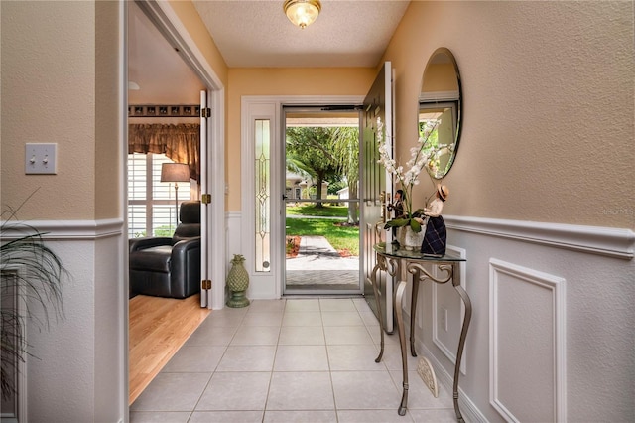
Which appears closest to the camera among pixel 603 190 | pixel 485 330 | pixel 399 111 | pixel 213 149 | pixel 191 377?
pixel 603 190

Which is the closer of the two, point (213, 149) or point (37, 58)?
point (37, 58)

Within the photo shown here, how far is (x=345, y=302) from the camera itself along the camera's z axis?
10.7ft

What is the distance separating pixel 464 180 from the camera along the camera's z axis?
1.51 m

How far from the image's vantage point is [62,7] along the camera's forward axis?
1.17 metres

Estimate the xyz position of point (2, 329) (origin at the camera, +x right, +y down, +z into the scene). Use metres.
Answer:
(-1.15, 0.43, 1.12)

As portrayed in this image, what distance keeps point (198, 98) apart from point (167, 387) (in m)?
4.01

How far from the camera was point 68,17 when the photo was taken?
1167 millimetres

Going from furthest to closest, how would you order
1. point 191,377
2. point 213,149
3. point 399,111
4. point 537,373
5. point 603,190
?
point 213,149 > point 399,111 > point 191,377 > point 537,373 > point 603,190

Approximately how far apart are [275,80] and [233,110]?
1.85 feet

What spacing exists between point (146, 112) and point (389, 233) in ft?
14.4

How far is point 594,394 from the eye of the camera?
82 centimetres

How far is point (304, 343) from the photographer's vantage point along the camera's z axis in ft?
7.37

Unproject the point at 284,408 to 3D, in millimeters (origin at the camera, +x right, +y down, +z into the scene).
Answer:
(-164, 970, 1513)

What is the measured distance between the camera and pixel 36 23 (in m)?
1.17

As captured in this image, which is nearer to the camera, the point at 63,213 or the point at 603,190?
the point at 603,190

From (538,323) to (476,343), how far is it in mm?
425

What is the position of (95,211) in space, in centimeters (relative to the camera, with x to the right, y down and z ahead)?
(-86, 0, 119)

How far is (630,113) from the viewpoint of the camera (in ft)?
2.39

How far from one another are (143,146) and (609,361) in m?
5.55

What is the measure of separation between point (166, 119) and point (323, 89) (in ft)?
9.39

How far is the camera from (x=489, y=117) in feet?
4.24
